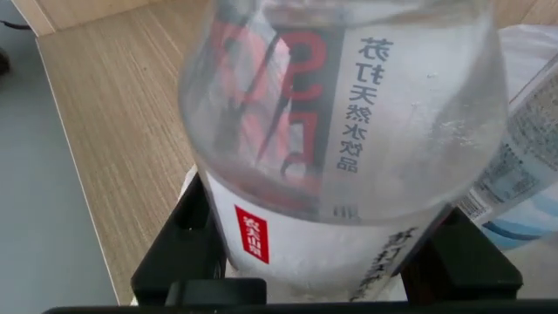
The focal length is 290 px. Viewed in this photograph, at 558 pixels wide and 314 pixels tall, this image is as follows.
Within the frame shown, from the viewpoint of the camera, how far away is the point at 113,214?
215mm

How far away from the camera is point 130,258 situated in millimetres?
196

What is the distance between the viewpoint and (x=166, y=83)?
0.303 meters

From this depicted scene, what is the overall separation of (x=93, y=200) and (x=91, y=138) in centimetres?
6.8

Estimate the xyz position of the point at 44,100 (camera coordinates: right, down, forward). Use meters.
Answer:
(-1.053, -0.243, 1.263)

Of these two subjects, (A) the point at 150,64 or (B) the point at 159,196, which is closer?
(B) the point at 159,196

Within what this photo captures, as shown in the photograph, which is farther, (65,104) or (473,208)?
(65,104)

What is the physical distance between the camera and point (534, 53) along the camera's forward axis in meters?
0.179

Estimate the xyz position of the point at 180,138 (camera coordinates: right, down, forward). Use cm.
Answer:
(-8.9, -1.5, 25.9)

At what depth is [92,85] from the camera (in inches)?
11.81

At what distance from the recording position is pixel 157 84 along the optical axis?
0.302m

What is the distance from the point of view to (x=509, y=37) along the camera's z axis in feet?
0.621

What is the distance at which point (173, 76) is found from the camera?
310 millimetres

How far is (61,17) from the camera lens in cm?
33.4

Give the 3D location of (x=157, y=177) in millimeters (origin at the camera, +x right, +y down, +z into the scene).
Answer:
(-100, 19, 235)

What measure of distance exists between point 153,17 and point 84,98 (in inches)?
6.28

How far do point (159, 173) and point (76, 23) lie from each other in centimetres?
25.5

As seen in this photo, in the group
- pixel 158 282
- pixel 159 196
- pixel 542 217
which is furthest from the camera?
pixel 159 196

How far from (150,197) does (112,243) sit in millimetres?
41

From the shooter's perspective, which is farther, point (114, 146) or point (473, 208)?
point (114, 146)

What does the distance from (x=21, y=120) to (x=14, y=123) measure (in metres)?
0.026

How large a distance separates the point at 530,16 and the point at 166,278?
0.427 meters

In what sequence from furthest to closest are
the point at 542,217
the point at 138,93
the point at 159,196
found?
the point at 138,93
the point at 159,196
the point at 542,217
